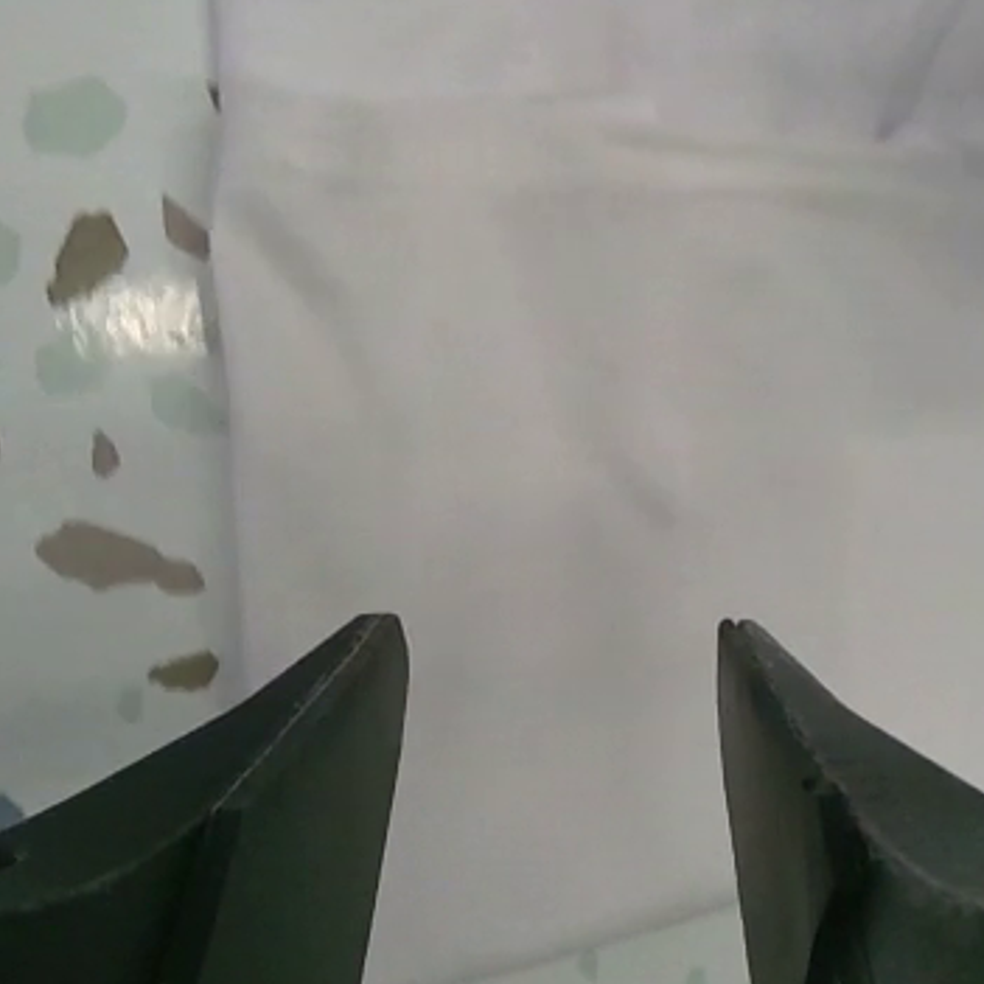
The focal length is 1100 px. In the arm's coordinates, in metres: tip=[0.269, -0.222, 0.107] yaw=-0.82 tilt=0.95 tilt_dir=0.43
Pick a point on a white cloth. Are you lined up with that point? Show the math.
White cloth: pixel (660, 312)
Spot straight below the gripper: (389, 591)
Gap right in the image ≈ 0.066 m
Gap up in the image ≈ 0.066 m
Image right, in the arm's axes = (cos(yaw), sin(yaw)) = (cos(-0.82), sin(-0.82)) = (0.682, -0.731)
Image up, in the arm's axes = (-sin(yaw), cos(yaw)) = (0.731, 0.682)
Move = gap right * image right + gap up * image up = 0.066 * (0.682, -0.731) + 0.066 * (0.731, 0.682) = (0.093, -0.003) m
Target = tip + move = (0.269, -0.222) + (0.093, -0.003) = (0.362, -0.225) m
Length of the move = sqrt(0.093^2 + (-0.003)^2) = 0.093 m
Lined up (within 0.02 m)? 0.093 >= 0.02, so no
